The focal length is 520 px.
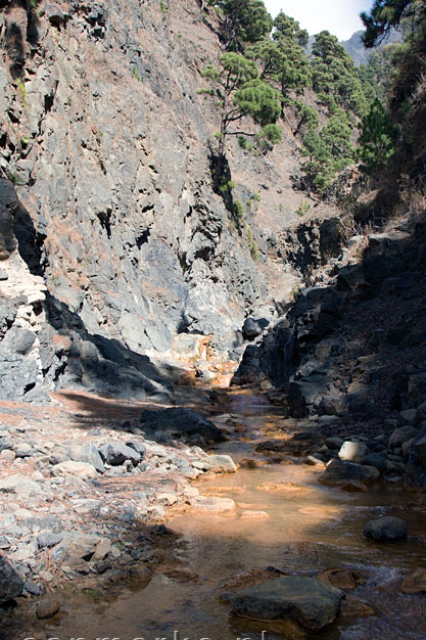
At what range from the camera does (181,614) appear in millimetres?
3325

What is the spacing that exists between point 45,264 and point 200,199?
17.0 meters

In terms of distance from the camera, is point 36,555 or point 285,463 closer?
point 36,555

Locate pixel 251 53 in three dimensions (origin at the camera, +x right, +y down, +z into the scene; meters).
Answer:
(3.62, -24.95, 49.26)

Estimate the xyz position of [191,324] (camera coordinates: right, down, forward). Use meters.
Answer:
(-1.14, 0.24, 27.49)

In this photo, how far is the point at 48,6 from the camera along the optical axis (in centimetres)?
2232

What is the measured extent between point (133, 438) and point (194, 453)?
40.5 inches

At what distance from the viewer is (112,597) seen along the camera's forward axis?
3.52 metres

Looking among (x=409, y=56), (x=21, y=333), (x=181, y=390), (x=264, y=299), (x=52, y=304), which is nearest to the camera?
(x=21, y=333)

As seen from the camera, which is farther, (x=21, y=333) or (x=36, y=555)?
(x=21, y=333)

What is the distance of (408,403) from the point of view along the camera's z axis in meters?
9.34

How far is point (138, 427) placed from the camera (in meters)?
9.37

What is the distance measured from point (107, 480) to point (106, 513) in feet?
4.64

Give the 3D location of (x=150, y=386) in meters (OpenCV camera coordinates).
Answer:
(-1.77, 1.90, 14.69)

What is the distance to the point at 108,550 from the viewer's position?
4.01m

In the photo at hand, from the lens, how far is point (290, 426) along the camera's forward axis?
36.7ft

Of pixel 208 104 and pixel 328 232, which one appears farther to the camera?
pixel 208 104

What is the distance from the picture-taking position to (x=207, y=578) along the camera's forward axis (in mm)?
3913

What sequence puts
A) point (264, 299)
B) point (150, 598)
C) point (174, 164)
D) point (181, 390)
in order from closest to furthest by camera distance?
1. point (150, 598)
2. point (181, 390)
3. point (174, 164)
4. point (264, 299)

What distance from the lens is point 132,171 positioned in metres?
27.0

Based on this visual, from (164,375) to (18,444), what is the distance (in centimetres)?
1201

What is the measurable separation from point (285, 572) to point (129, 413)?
7.50 meters

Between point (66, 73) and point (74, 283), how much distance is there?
10.5 meters
